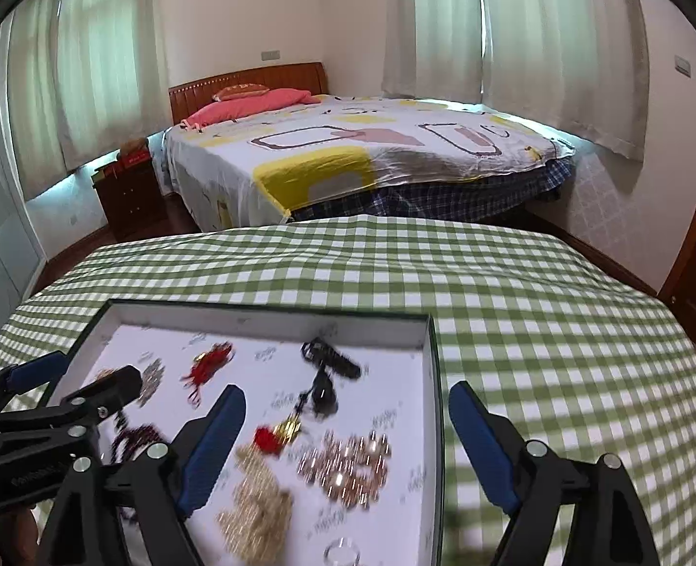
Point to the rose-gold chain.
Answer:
[349, 469]

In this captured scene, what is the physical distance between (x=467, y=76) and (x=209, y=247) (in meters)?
1.591

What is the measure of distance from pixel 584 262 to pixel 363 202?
396 millimetres

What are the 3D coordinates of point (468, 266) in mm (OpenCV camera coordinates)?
(144, -22, 337)

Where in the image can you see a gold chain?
[257, 507]

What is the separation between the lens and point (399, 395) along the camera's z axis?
192mm

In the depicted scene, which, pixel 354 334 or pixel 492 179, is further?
pixel 492 179

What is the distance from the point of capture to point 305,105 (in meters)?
1.696

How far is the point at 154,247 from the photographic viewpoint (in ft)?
1.473

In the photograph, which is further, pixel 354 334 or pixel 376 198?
pixel 376 198

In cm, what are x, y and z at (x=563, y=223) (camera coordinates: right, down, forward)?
(109.9, -33.1, 122.4)

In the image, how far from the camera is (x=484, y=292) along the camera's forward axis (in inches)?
10.50

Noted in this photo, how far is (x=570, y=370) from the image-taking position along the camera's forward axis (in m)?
0.194

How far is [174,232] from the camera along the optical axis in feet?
5.231

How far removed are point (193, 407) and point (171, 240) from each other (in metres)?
0.380

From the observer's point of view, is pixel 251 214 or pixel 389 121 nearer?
pixel 251 214

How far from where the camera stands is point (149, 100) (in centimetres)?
148.5

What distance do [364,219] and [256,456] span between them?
1.123 ft

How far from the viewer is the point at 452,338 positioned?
23.3 centimetres

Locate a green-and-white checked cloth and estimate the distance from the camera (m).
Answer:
(550,342), 0.221 m
